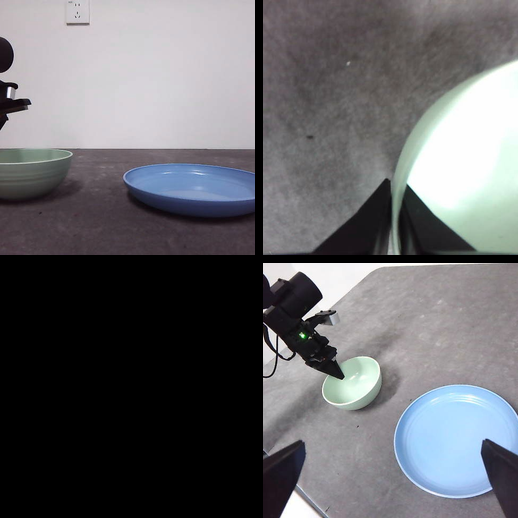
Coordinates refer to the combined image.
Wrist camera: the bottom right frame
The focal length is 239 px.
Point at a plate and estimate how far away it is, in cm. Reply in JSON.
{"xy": [459, 441], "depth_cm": 39.4}
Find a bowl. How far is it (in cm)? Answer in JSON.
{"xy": [358, 388], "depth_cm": 56.1}
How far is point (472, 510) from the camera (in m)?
0.33
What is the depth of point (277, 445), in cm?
53.5
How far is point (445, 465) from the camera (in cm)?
37.6
